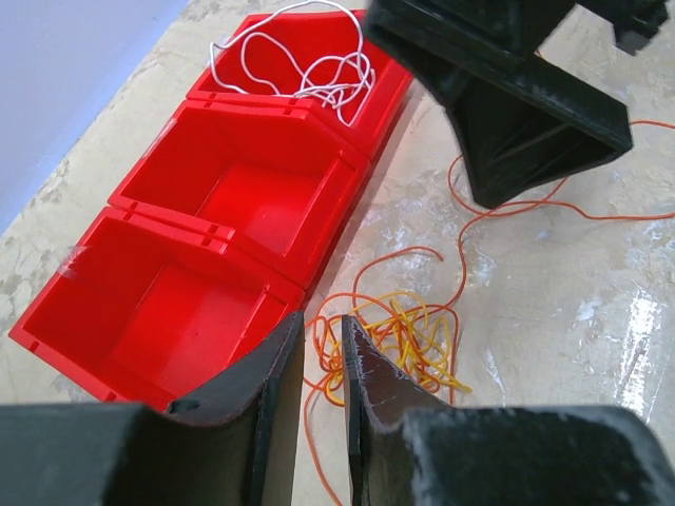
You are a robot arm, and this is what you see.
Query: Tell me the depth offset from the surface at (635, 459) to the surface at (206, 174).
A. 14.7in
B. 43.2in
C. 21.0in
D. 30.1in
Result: A
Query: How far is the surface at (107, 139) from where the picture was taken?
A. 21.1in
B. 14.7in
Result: A
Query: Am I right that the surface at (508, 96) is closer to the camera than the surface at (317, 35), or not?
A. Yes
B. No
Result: A
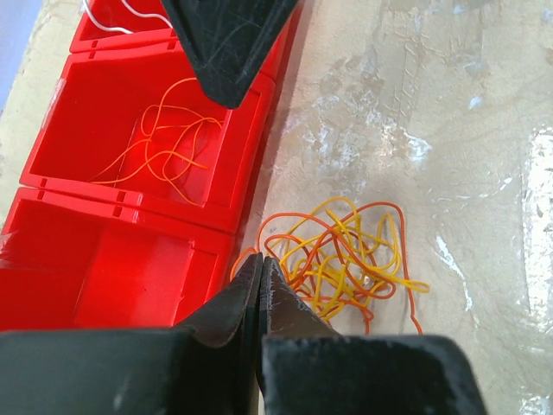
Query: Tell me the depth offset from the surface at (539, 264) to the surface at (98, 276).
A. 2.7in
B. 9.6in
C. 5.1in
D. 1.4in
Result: C
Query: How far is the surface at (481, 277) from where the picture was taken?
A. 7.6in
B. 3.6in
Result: A
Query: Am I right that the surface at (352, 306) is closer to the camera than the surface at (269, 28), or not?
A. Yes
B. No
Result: B
